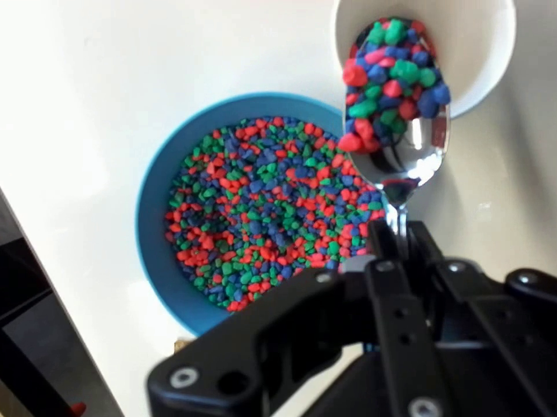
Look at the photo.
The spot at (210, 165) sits 0.289 m from the camera.
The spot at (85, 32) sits 0.323 m from the camera.
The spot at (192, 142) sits 0.281 m from the camera.
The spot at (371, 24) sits 0.289 m from the camera.
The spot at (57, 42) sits 0.327 m from the camera.
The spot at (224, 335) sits 0.098 m from the camera.
